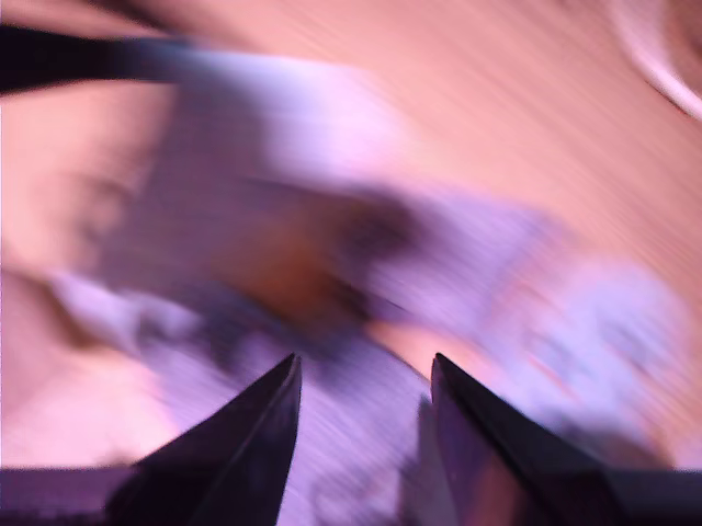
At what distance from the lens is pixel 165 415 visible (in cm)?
28.2

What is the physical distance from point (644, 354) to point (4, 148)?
436mm

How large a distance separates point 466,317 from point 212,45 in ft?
0.880

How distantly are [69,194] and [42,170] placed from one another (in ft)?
0.097

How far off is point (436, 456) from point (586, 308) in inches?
4.85

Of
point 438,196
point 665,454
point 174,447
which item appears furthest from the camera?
point 438,196

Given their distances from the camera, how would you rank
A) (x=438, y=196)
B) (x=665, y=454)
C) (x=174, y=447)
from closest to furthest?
(x=174, y=447) < (x=665, y=454) < (x=438, y=196)

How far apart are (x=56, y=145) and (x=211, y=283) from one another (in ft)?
0.514

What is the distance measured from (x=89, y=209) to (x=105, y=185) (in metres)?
0.019

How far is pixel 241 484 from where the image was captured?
8.6 cm

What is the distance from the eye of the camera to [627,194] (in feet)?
1.035

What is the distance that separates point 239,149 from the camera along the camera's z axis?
338 mm

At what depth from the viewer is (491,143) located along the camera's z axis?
33.2 centimetres

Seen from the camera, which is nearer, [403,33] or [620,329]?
[620,329]

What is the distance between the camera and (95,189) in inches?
13.16

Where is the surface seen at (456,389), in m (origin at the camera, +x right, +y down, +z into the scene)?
(0.021, 0.027, 0.108)

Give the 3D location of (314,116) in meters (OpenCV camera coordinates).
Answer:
(-0.031, -0.103, 0.344)

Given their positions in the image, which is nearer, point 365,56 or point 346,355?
point 346,355

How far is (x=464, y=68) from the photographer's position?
350 mm

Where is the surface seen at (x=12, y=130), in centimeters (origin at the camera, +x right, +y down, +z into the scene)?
(-24.5, -9.6, 35.2)

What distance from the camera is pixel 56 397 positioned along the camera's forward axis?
292 mm

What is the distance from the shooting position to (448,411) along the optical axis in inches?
4.41
